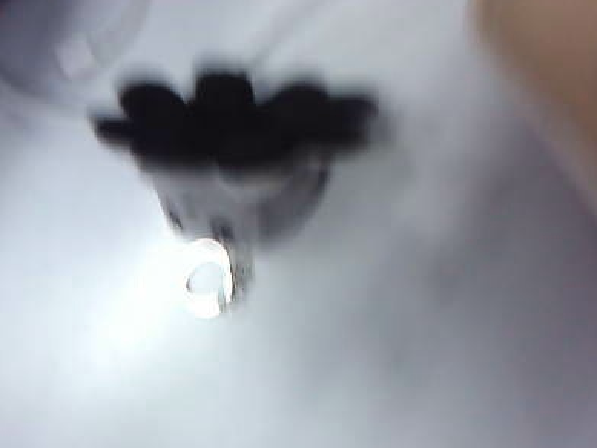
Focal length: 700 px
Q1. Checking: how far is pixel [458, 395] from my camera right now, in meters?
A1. 0.227 meters

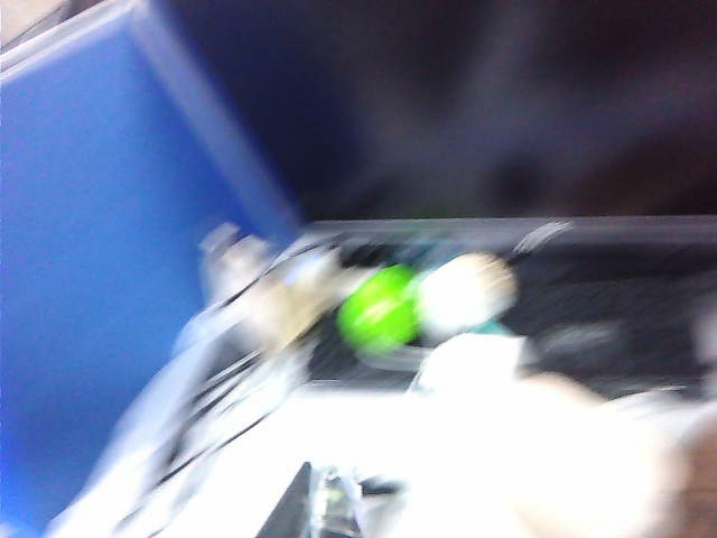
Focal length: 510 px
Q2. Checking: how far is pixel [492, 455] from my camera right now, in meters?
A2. 0.419 meters

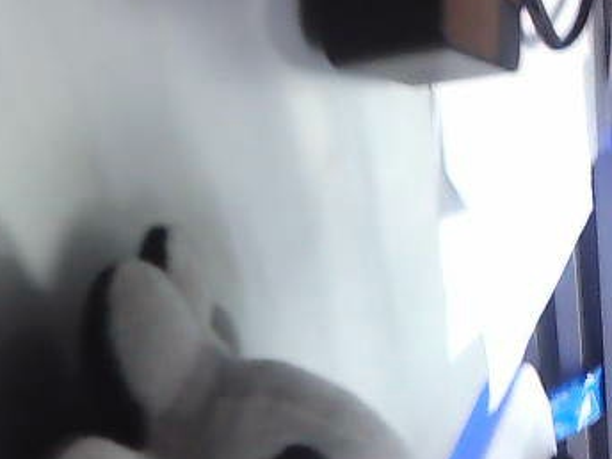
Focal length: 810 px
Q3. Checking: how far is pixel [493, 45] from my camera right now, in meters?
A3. 0.224 meters

